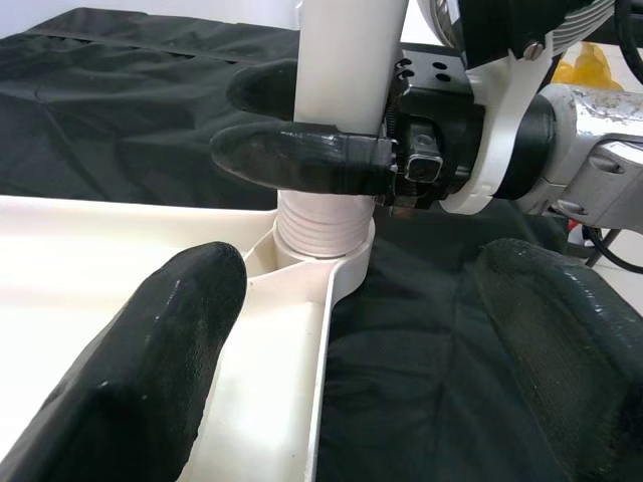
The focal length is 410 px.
<question>2.6 inches — is the spot at pixel x=322, y=132 closer than that to the camera?</question>
<answer>no</answer>
<question>Would the spot at pixel x=166, y=444 be more than 1 inch from the camera in this shot?</question>
<answer>yes</answer>
<question>What's the distance from my viewpoint to the spot at pixel x=220, y=145 in inches?</question>
<answer>~6.1 inches</answer>
<question>Less than 4 inches from the camera: is that where the spot at pixel x=395, y=110 is?</question>
<answer>no</answer>
<question>Looking at this photo, what's the depth of the spot at pixel x=458, y=266 in inches?</question>
<answer>~10.5 inches</answer>
<question>Work out how far the spot at pixel x=244, y=417 is from the spot at pixel x=166, y=444. Give it in inches.</question>
<answer>~4.9 inches</answer>
<question>Would you say the spot at pixel x=244, y=417 or the spot at pixel x=209, y=286 is farther from the camera?</question>
<answer>the spot at pixel x=244, y=417</answer>
